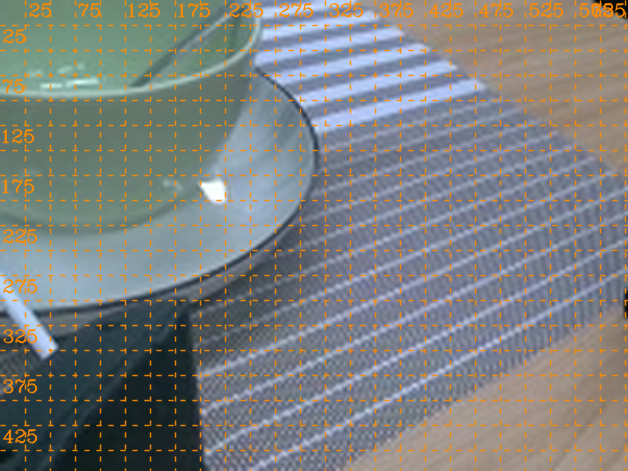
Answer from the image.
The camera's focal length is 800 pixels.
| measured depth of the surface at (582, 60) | 46.0 cm |
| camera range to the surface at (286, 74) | 40.8 cm |
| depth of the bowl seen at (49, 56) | 32.1 cm |
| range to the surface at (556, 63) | 45.3 cm |
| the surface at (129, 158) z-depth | 24.9 cm |
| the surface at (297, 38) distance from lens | 44.1 cm |
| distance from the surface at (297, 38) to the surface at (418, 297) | 20.8 cm |
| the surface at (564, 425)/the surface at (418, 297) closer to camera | the surface at (564, 425) |
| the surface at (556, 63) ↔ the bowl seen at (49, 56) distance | 27.6 cm |
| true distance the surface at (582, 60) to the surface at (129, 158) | 31.1 cm |
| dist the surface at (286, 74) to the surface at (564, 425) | 23.6 cm |
